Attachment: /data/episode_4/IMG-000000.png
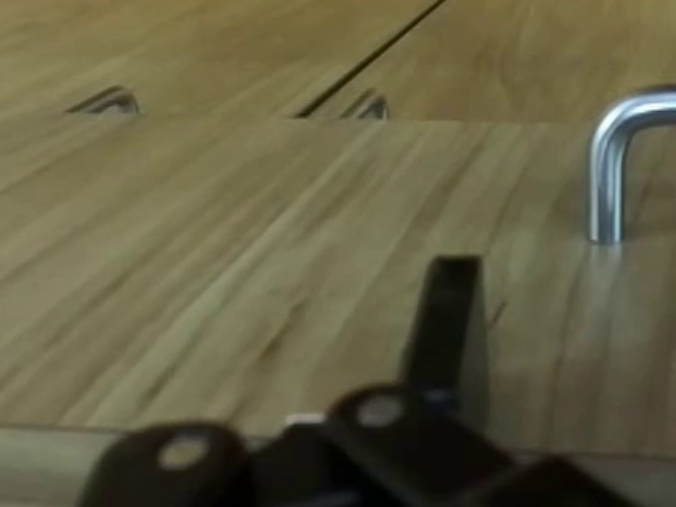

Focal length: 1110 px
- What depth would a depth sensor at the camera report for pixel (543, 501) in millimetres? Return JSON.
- {"result_mm": 91}
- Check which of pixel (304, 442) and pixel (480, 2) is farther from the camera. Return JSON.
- {"result": "pixel (480, 2)"}
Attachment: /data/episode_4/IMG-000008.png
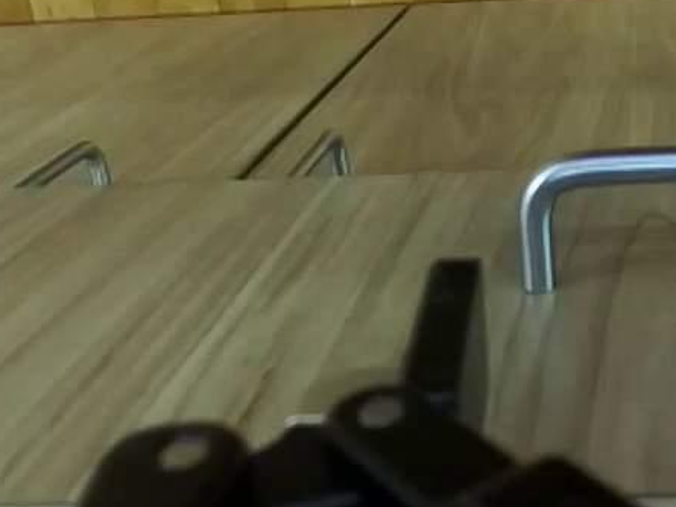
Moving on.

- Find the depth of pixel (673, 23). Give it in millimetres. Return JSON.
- {"result_mm": 710}
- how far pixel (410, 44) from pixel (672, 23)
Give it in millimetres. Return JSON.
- {"result_mm": 177}
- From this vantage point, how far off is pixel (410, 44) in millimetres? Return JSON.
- {"result_mm": 746}
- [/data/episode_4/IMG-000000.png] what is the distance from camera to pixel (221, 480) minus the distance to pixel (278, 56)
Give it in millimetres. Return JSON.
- {"result_mm": -542}
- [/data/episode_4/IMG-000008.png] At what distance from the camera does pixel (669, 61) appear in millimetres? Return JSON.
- {"result_mm": 621}
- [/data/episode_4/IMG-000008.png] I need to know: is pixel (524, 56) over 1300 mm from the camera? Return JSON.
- {"result": false}
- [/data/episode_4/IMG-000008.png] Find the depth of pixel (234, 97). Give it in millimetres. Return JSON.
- {"result_mm": 675}
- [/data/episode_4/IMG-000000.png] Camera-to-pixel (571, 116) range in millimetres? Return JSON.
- {"result_mm": 509}
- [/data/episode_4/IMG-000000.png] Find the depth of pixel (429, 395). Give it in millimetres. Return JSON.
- {"result_mm": 121}
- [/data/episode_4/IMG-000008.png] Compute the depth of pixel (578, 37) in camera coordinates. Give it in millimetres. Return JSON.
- {"result_mm": 704}
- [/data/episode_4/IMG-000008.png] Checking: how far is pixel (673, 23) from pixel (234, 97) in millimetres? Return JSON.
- {"result_mm": 290}
